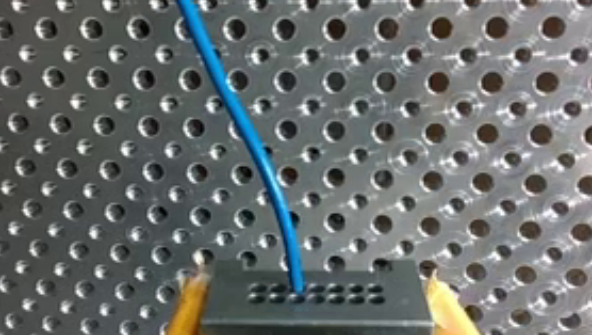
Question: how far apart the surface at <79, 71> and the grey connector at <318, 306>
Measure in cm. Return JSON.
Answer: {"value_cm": 19.7}

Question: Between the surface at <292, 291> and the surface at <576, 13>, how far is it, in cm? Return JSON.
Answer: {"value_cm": 17.4}

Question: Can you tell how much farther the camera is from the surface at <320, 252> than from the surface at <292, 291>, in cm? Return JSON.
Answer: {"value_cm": 16.0}

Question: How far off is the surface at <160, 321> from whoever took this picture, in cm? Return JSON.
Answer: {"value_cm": 30.4}

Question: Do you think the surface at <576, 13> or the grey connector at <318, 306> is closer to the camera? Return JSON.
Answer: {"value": "grey connector at <318, 306>"}

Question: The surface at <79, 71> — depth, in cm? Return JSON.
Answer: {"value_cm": 27.6}

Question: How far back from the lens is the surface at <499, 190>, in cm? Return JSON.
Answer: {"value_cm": 25.9}

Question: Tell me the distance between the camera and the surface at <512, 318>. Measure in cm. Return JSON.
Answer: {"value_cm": 27.6}

